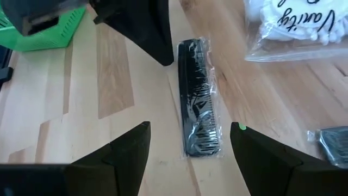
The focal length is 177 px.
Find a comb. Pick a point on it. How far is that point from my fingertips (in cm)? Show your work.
Where the fingertips would meet: pixel (191, 129), depth ≈ 10.9 cm
Comb: pixel (198, 120), depth ≈ 16.0 cm
Forward = object depth - fingertip depth = 16.0 - 10.9 = 5.1 cm
Right of the fingertips ≈ 1.1 cm
Down from the fingertips ≈ 0.0 cm
Distance = √(forward² + right² + down²) = √(5.1² + 1.1² + 0.0²) = 5.2 cm
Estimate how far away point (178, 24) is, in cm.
22.2
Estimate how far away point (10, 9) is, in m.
0.098
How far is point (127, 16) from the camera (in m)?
0.155
